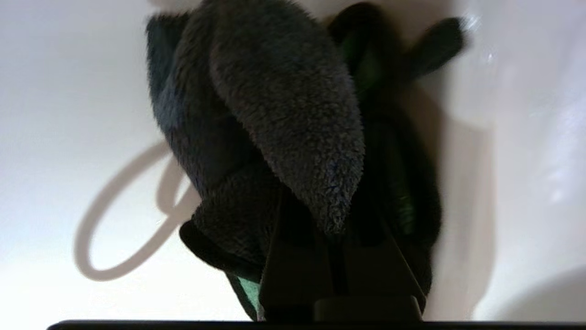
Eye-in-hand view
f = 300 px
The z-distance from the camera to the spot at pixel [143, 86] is 13.2 centimetres.
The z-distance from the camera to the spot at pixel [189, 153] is 12.3 centimetres.
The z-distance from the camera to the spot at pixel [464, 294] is 24.1 centimetres.
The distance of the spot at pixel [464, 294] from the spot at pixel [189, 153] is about 24.5 centimetres.
